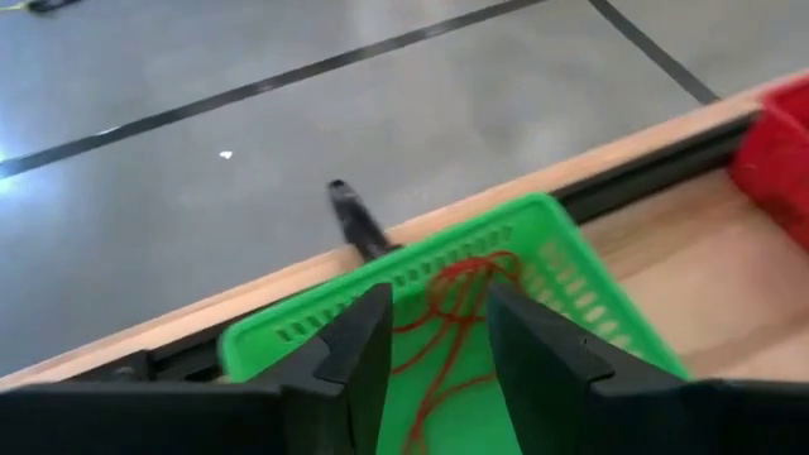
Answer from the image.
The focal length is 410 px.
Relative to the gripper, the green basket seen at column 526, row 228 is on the right.
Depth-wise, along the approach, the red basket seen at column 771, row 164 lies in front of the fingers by 11.5 cm.
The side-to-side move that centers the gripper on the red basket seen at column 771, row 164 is 18.0 cm to the right.
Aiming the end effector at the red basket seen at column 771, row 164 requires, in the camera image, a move up.
